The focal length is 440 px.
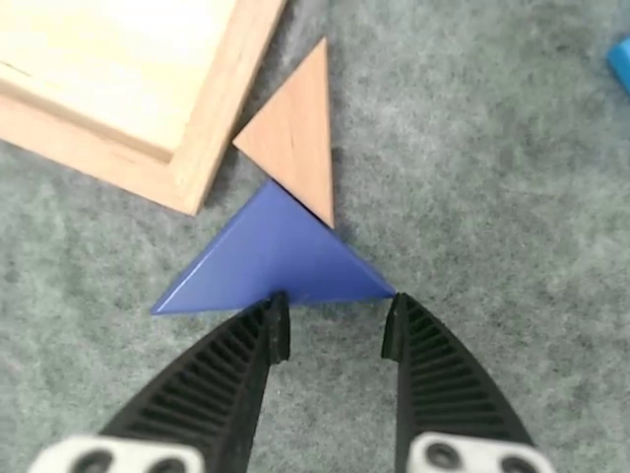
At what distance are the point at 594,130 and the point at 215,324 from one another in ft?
0.404

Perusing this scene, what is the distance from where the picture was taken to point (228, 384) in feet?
0.293

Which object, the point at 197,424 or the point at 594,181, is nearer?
the point at 197,424

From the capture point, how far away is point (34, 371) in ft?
0.402

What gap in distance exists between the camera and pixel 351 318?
0.428 feet

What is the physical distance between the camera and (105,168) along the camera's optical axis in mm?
112

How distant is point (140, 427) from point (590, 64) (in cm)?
14.4

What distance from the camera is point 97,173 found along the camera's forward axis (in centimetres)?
11.0

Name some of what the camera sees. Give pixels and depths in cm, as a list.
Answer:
- tan triangle [296,138]: 11.2 cm
- violet-blue triangle [277,260]: 11.5 cm

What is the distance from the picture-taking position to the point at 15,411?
0.405 feet

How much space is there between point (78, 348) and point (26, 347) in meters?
0.014

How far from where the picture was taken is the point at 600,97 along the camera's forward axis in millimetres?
129

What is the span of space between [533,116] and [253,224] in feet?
0.279

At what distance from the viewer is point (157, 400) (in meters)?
0.084

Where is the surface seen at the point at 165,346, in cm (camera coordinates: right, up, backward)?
(-4.5, -3.1, -12.5)

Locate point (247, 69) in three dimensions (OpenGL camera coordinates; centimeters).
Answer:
(-1.9, 4.2, -11.2)

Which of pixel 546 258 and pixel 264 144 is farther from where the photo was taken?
pixel 546 258
